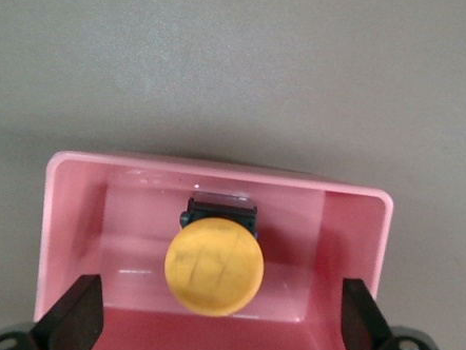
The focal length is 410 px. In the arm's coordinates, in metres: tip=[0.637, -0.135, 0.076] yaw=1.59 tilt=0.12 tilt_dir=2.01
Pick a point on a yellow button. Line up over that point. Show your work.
Yellow button: pixel (215, 266)
Where the gripper would land: (225, 288)
Gap right in the picture ≈ -0.004 m
Gap up in the picture ≈ 0.011 m
Picture right, in the arm's axes = (cos(yaw), sin(yaw)) = (cos(1.59), sin(1.59)) = (-0.019, 1.000)
Picture up, in the arm's axes = (-sin(yaw), cos(yaw)) = (-1.000, -0.019)
Move = gap right × picture right + gap up × picture up = -0.004 × (-0.019, 1.000) + 0.011 × (-1.000, -0.019) = (-0.011, -0.004) m
Target = tip + move = (0.637, -0.135) + (-0.011, -0.004) = (0.626, -0.139) m
Length of the move = √((-0.011)² + (-0.004)²) = 0.012 m
Lined up before the move (within 0.02 m)? 0.012 < 0.02, so yes
